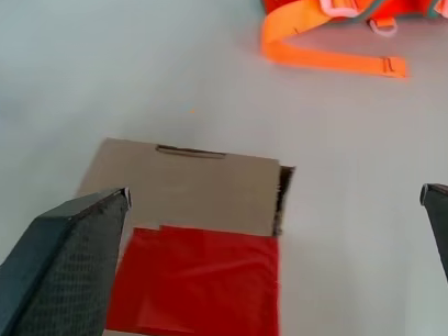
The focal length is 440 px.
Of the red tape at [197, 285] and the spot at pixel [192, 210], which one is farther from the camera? Checking the spot at pixel [192, 210] against the red tape at [197, 285], the farther from the camera turns out to be the spot at pixel [192, 210].
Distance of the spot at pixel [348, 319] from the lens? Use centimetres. From the lens, the spot at pixel [348, 319] is about 21.1 centimetres away.
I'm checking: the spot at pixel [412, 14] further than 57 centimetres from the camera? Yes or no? no
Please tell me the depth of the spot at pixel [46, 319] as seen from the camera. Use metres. Measured from the camera, the spot at pixel [46, 319] is 0.064 metres away.
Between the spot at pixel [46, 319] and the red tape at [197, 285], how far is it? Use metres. As the crow flies, the red tape at [197, 285] to the spot at pixel [46, 319] is 0.102 metres.
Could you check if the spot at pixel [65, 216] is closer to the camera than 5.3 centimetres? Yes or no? no
